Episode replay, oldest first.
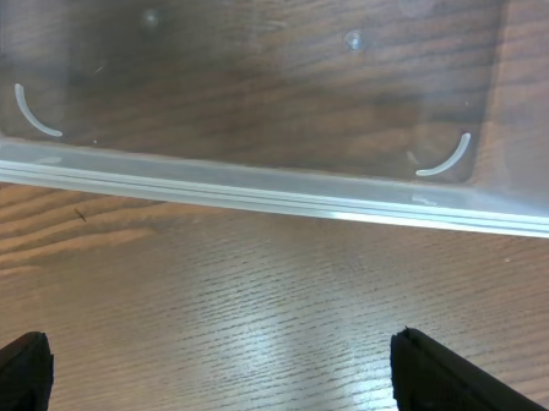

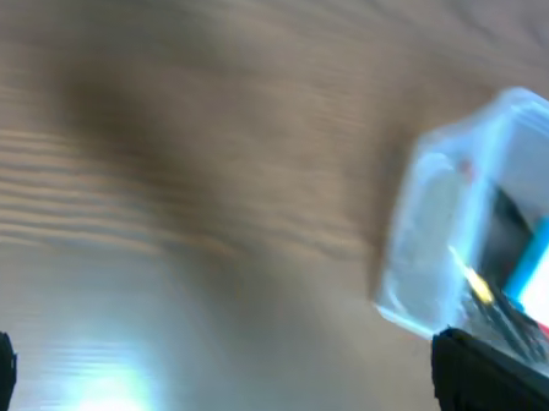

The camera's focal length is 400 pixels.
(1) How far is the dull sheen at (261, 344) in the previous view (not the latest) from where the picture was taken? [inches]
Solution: 10.1 inches
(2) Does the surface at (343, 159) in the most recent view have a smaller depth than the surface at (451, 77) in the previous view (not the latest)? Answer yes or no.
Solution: no
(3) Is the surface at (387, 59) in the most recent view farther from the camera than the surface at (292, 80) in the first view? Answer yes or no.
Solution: yes
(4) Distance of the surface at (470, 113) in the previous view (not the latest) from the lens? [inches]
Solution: 9.9 inches
